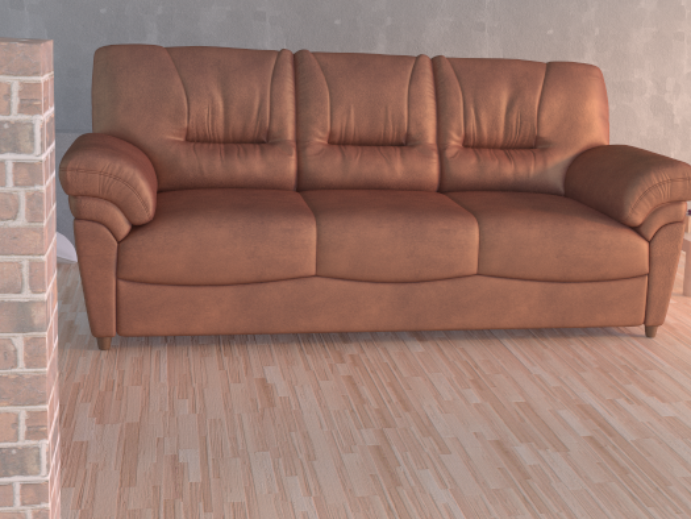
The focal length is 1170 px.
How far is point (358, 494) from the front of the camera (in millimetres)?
2802

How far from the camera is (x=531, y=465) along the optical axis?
118 inches

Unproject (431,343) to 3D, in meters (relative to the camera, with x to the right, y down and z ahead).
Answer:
(0.30, 0.29, 4.08)

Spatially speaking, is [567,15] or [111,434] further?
[567,15]

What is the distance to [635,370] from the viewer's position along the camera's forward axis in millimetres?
3803

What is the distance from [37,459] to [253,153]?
2596 mm

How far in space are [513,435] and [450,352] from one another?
2.61 feet

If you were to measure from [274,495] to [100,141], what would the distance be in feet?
5.61

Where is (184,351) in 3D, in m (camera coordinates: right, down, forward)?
(-0.52, 0.30, 3.93)

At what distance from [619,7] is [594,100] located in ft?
3.86

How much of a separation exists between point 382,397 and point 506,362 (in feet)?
1.84

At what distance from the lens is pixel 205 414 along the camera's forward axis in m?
3.34

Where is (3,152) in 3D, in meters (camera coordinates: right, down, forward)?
(-0.52, -0.17, 1.85)

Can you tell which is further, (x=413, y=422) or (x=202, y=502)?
(x=413, y=422)

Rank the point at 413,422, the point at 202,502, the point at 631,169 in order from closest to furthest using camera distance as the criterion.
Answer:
the point at 202,502 → the point at 413,422 → the point at 631,169

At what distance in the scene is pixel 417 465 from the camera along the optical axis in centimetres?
298

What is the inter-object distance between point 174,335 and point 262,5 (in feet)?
6.82

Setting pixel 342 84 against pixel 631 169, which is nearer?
pixel 631 169

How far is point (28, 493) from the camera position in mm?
1972

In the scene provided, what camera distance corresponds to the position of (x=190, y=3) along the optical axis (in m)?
5.39

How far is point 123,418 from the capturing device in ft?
10.8

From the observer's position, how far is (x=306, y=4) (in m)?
5.46

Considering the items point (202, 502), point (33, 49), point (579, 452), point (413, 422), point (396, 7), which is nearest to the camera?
point (33, 49)
